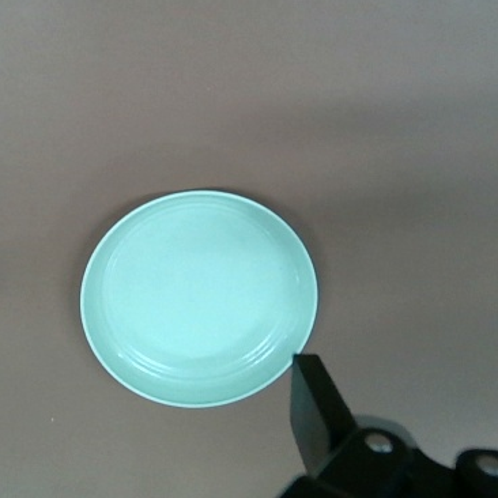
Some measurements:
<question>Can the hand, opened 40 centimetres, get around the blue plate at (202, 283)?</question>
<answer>yes</answer>
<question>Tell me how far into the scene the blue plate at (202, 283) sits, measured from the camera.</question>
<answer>18.0 inches</answer>
